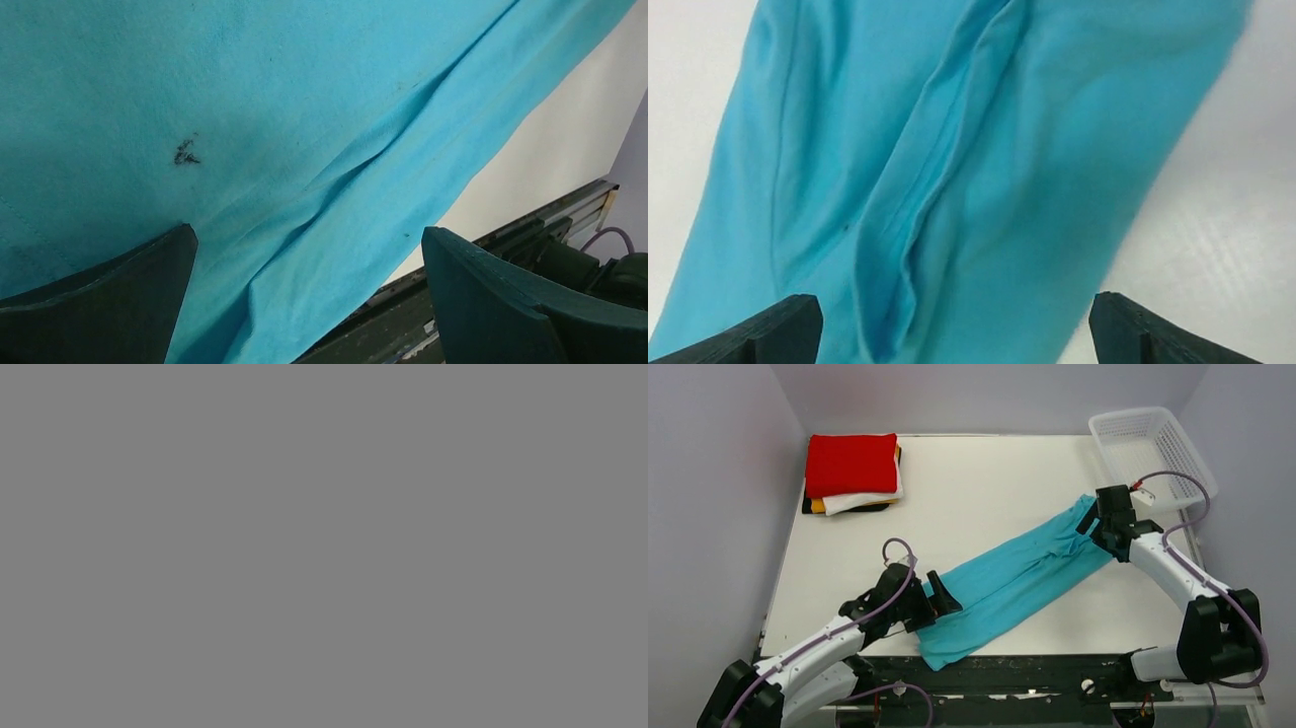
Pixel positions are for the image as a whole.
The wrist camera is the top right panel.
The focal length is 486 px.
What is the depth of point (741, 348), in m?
0.099
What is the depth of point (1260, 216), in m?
0.193
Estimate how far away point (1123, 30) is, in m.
0.192
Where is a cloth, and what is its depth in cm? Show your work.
Position in the image: (948, 216)
Opposite edges: (713, 158), (1108, 267)
Apparent size = sqrt((1108 - 713)**2 + (267 - 158)**2) = 410 px
Physical size ~ 19.8 cm
Depth = focal length * physical size / apparent size = 486 * 19.8 / 410 = 23.5 cm
